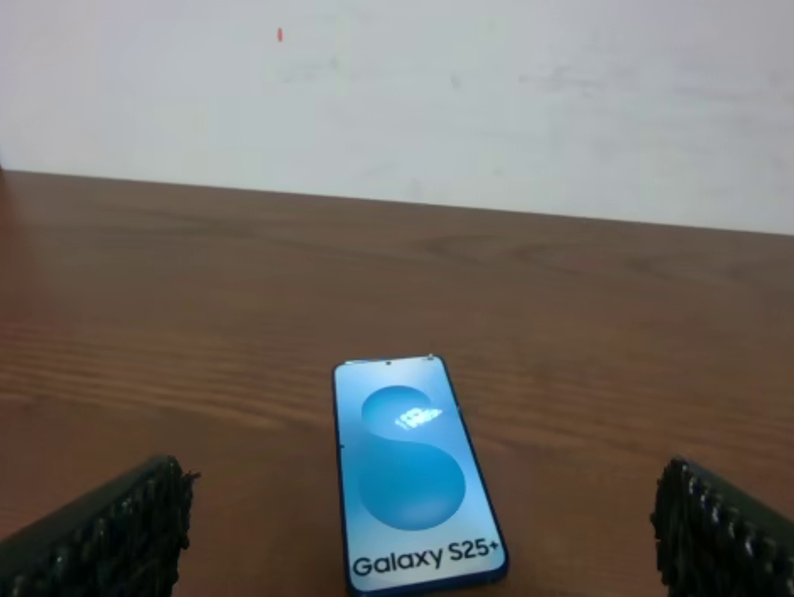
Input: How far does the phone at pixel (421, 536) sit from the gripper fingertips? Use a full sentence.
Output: Measured from the fingertips, the phone at pixel (421, 536) is 7.3 in away.
